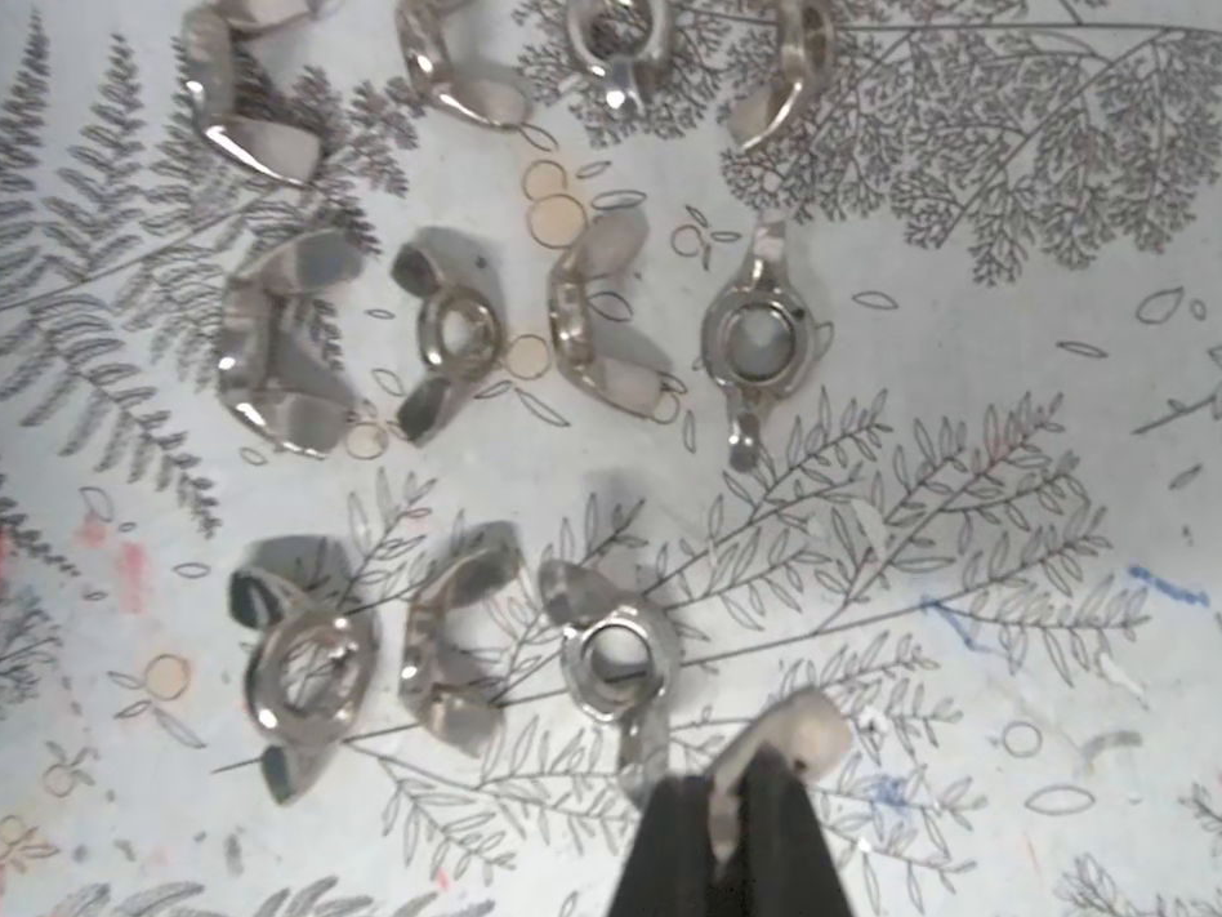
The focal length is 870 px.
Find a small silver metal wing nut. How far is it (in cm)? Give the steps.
Position in the image: (758, 321)
Endpoints: (702, 359), (814, 330)
Apparent size = sqrt((814 - 702)^2 + (359 - 330)^2) = 116 px
Actual size ≈ 2.0 cm
Depth = focal length * actual size / apparent size = 870 * 2.0 / 116 = 15.0 cm
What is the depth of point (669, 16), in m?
0.153
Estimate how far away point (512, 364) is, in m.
0.160
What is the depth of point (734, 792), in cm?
10.1
